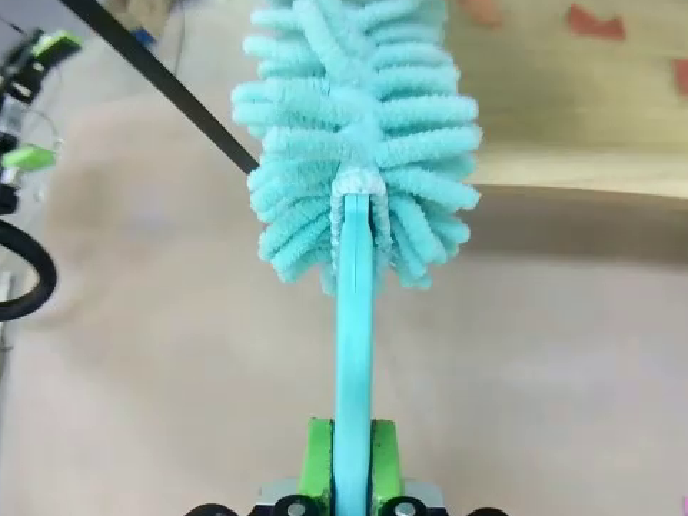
Compare pixel (x=345, y=7) with pixel (x=412, y=513): which one is closer to the camera?
Depth-wise, of pixel (x=345, y=7) and pixel (x=412, y=513), the nearer is pixel (x=412, y=513).

Compare pixel (x=432, y=195) with pixel (x=295, y=360): which one is closer to the camera?
Depth-wise, of pixel (x=432, y=195) and pixel (x=295, y=360), the nearer is pixel (x=432, y=195).

Compare pixel (x=77, y=360) with pixel (x=130, y=506): which one is closer to the camera?
Depth-wise, of pixel (x=77, y=360) and pixel (x=130, y=506), the nearer is pixel (x=130, y=506).

Measure the straight-line distance from pixel (x=432, y=195) to pixel (x=130, y=506). Answer in millimeters.
The real-world distance between pixel (x=432, y=195) and pixel (x=130, y=506) is approximately 445 mm.

Calculate the distance from pixel (x=69, y=408) to pixel (x=77, y=360). Answer in millimeters.
Pixel (x=69, y=408) and pixel (x=77, y=360) sit about 52 mm from each other.

How far apart, point to point, are pixel (x=412, y=513) and pixel (x=295, y=360) (millimeters)?
The direct distance between pixel (x=412, y=513) and pixel (x=295, y=360) works out to 325 mm.

Estimate how far from the lens pixel (x=69, y=408) is. Answer in millimeters.
Looking through the camera, pixel (x=69, y=408) is about 473 mm away.

